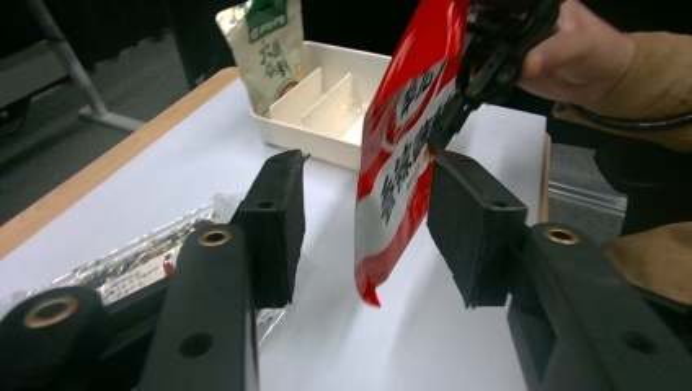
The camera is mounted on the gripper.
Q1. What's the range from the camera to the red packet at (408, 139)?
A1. ~21.6 cm

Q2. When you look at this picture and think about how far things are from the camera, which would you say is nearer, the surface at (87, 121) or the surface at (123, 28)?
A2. the surface at (87, 121)

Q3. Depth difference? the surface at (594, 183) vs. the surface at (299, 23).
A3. ~89.2 cm

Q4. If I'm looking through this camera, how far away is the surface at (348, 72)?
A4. ~50.2 cm

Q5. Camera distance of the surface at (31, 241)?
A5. ~37.9 cm

